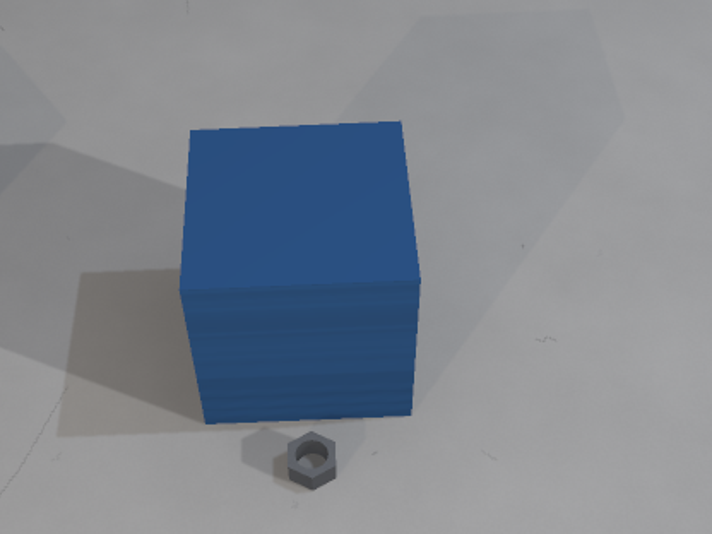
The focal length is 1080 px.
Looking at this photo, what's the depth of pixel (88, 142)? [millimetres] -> 380
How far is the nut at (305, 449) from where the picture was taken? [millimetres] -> 292
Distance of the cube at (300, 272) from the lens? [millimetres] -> 261
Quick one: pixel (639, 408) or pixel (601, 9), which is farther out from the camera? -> pixel (601, 9)
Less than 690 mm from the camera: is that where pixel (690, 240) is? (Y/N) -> Y.
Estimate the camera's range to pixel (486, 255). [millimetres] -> 344
